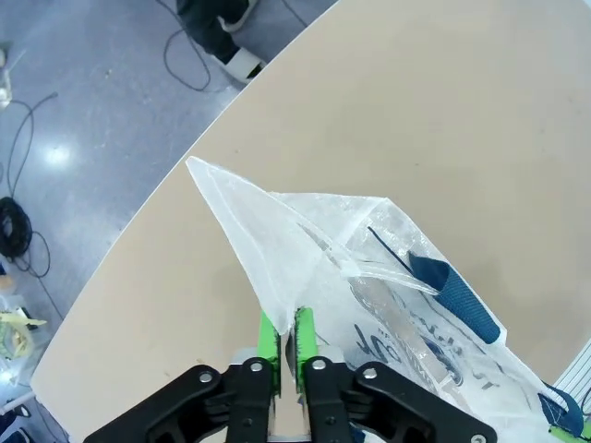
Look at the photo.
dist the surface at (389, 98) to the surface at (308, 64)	10.0 cm
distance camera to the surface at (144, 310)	39.7 cm
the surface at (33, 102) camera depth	137.9 cm
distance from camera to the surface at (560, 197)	31.8 cm
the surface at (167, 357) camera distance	39.6 cm
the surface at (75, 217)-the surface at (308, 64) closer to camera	The surface at (308, 64)
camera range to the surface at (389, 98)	34.4 cm
